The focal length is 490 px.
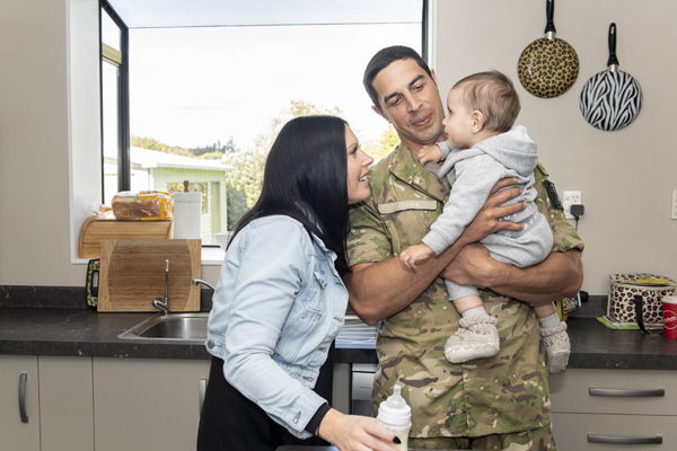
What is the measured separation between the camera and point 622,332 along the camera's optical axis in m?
1.95

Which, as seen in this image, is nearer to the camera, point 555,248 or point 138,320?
point 555,248

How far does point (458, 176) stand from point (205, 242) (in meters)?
1.84

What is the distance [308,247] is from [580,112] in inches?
66.8

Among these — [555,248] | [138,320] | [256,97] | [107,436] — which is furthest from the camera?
[256,97]

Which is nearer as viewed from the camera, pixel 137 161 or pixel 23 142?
pixel 23 142

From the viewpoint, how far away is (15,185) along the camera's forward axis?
2350 millimetres

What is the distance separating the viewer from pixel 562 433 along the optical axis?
1.70 m

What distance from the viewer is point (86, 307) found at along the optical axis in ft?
7.70

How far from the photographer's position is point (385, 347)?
4.29 feet

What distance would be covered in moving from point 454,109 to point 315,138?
0.44m

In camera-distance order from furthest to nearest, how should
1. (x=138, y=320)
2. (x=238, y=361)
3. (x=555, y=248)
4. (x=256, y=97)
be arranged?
(x=256, y=97)
(x=138, y=320)
(x=555, y=248)
(x=238, y=361)

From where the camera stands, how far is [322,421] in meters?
0.88

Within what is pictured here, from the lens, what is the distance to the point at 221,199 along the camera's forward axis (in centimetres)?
276

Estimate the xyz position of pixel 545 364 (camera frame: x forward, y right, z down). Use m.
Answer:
(1.46, 0.62, 0.42)

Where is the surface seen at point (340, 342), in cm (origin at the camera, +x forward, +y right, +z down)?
(178, 1, 43)

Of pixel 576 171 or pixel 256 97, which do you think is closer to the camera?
pixel 576 171

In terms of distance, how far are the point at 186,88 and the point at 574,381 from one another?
2395 millimetres

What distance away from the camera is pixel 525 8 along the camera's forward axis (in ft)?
7.06

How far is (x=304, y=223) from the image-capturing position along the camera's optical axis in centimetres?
103

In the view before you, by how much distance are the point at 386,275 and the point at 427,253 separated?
120 millimetres

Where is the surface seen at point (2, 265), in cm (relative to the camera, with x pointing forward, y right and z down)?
(237, -164, 20)

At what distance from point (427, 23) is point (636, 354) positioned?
183cm
